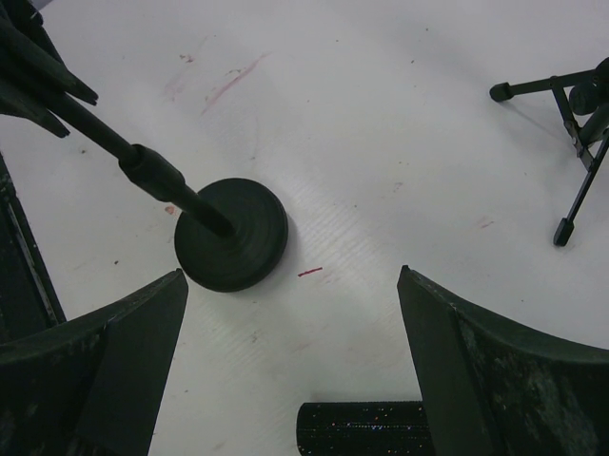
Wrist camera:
measured depth of point (541, 155):
33 centimeters.
point (328, 97) distance from viewpoint:
41 centimeters.
point (359, 442) vs point (309, 338) nearer:
Point (359, 442).
distance camera to point (204, 443):
32 centimeters.
est. distance point (328, 97) to point (309, 338):
26 centimeters.
viewer distance to point (387, 347):
31 centimeters.
